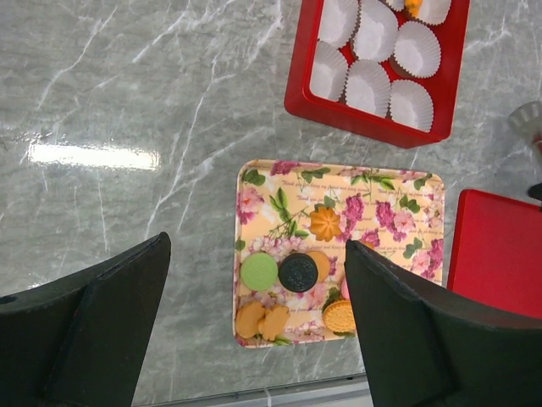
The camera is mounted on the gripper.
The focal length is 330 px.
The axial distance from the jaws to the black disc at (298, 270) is 10.4 cm.
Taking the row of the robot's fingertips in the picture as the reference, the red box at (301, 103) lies above it.
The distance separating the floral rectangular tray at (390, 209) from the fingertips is 34.0 cm.
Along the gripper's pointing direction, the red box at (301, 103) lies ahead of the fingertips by 23.7 cm.
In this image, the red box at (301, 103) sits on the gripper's right.
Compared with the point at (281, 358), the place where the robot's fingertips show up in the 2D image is higher.
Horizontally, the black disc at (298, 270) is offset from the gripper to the right.
